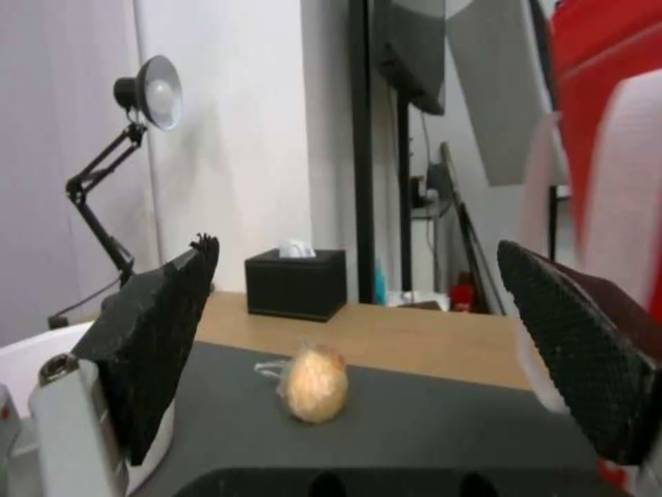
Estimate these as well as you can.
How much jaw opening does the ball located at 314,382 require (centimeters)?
8.5 cm
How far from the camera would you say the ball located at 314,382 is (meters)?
0.401 m
